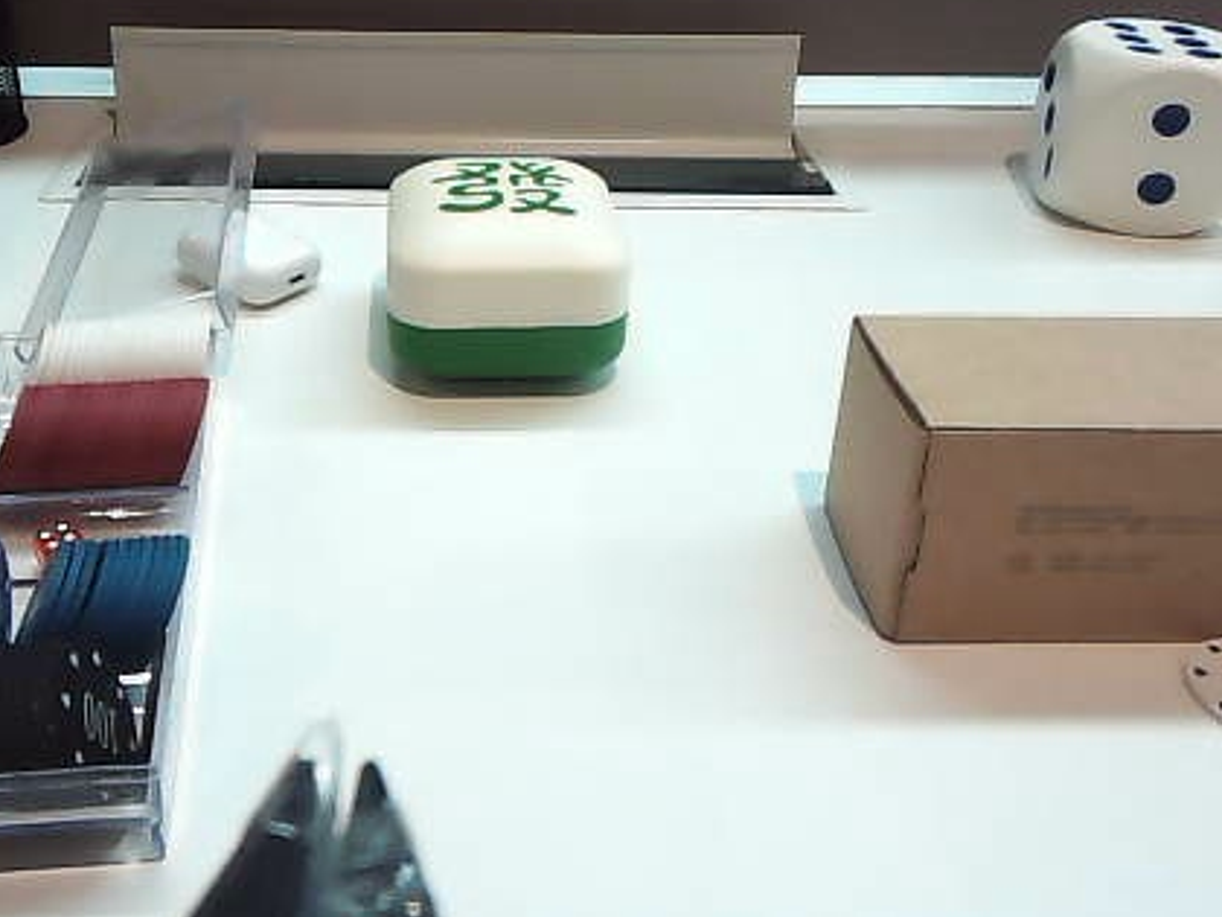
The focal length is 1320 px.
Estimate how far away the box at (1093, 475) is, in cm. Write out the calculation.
Actual size ~ 9.0 cm
Edge pixels: (1093, 318), (1093, 641)
Size in pixels = 641 - 318 = 323 px
Depth = focal length * actual size / size in pixels = 1320 * 9.0 / 323 = 36.8 cm
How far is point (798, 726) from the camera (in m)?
0.329
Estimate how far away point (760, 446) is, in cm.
44.3
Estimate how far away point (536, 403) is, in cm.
46.7
